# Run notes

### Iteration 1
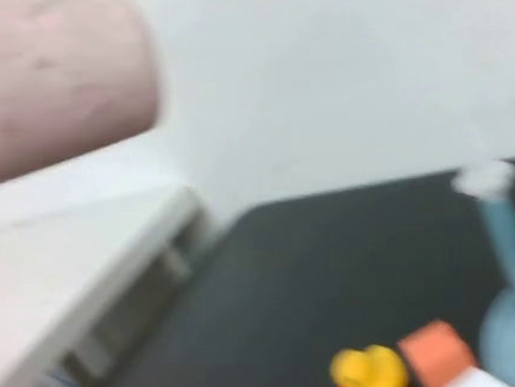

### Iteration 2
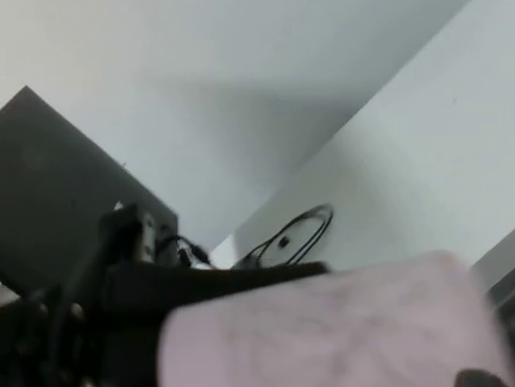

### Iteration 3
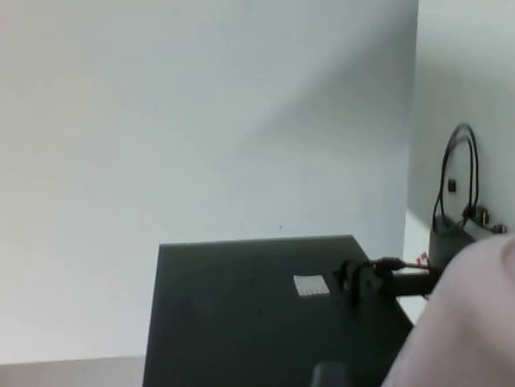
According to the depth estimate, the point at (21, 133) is 107 centimeters from the camera.
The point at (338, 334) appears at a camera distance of 70 centimeters.
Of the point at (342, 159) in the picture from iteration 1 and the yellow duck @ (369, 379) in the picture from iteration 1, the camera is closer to the yellow duck @ (369, 379) in the picture from iteration 1.
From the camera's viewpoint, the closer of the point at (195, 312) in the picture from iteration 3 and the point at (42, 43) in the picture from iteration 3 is the point at (195, 312) in the picture from iteration 3.
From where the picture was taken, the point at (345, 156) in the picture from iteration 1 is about 85 centimeters away.
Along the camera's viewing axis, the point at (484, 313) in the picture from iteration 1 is 54 centimeters out.
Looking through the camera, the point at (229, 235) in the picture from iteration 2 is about 128 centimeters away.
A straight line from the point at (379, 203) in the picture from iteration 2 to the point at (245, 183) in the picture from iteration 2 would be 34 centimeters long.
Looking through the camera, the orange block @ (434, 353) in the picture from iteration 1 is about 46 centimeters away.
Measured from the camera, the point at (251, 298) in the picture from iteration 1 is 74 centimeters away.
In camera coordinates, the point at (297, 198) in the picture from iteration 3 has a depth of 116 centimeters.
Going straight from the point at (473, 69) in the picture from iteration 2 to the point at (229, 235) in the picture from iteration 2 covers 50 centimeters.
